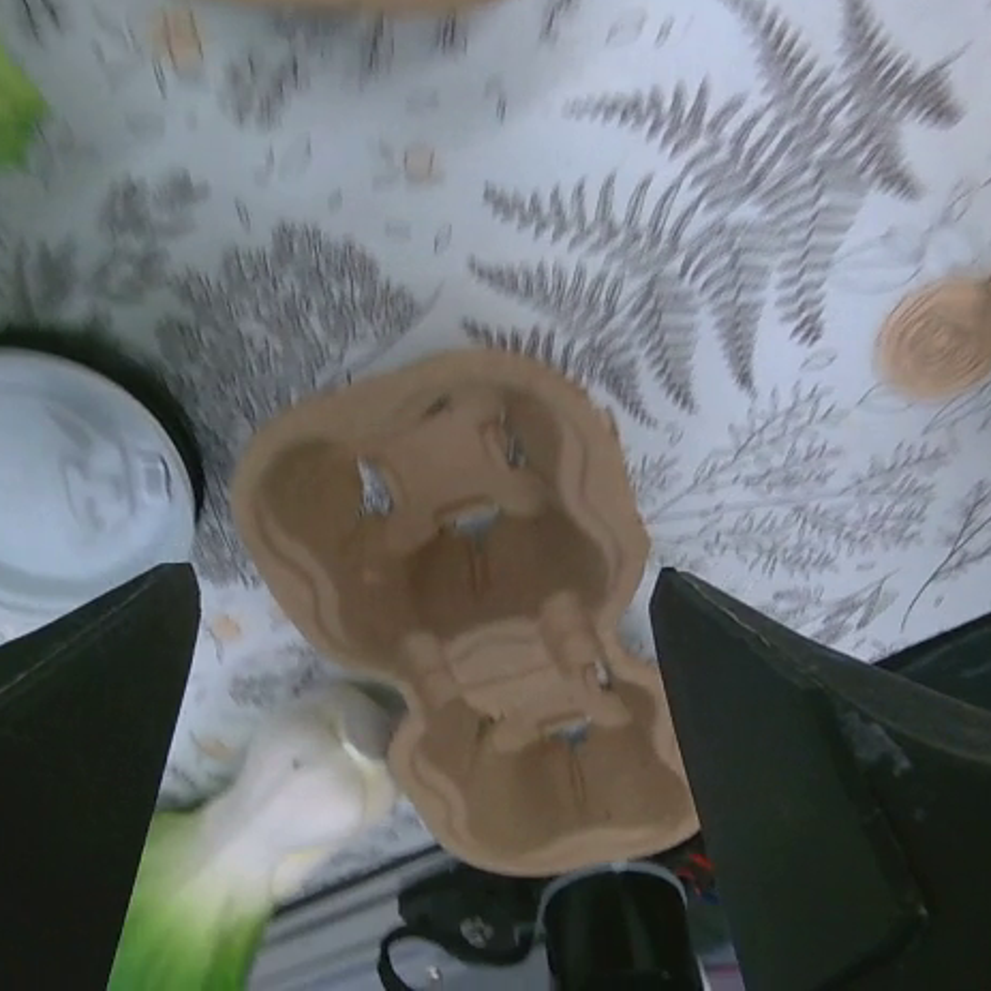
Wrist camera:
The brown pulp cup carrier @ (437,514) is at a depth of 27.7cm.
